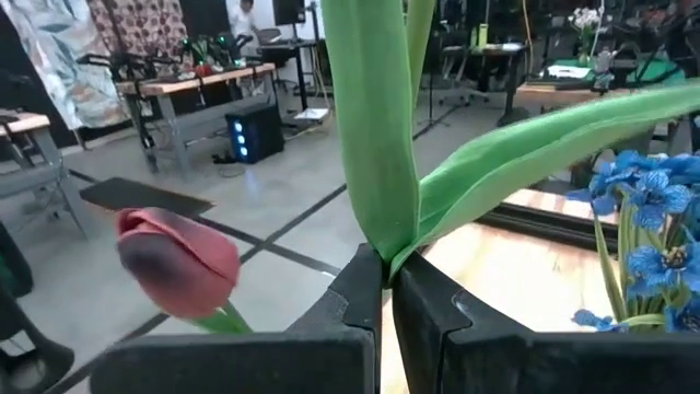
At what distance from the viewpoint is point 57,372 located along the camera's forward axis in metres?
1.417

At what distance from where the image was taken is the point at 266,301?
1.743m

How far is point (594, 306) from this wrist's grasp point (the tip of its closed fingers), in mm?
503

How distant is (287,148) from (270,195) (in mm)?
1093

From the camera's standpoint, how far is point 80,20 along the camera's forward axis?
365.7cm

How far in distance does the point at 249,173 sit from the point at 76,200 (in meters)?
1.291

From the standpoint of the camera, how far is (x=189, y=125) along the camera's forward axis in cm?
311.2

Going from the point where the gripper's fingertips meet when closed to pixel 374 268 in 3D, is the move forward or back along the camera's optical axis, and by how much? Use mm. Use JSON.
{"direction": "back", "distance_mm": 23}

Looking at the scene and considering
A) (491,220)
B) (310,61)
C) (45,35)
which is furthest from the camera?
(310,61)

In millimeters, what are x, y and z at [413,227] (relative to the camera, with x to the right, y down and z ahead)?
(17, 7, 99)

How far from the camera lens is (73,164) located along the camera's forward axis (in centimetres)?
375.5

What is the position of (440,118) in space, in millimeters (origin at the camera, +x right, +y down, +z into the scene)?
(1050, -991, 4290)

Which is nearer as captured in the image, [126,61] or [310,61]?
[126,61]

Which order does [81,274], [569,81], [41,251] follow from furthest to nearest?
1. [41,251]
2. [81,274]
3. [569,81]

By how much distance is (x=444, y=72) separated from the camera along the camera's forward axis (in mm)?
4702

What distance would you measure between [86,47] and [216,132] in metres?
1.836

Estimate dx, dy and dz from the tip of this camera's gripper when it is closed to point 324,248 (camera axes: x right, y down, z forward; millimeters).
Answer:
(-186, 270, 2015)

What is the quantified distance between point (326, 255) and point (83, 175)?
2908 mm

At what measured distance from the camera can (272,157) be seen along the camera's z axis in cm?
356.4

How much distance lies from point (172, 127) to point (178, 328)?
1958 millimetres

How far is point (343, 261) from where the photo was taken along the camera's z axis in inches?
78.92

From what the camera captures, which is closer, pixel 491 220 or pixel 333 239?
pixel 491 220

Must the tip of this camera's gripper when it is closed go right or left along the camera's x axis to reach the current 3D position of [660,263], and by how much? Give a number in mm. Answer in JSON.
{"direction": "right", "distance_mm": 161}

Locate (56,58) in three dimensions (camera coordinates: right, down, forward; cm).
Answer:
(-306.7, -146.4, 361.6)

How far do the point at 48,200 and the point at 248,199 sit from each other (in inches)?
58.12

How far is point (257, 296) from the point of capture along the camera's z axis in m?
1.780
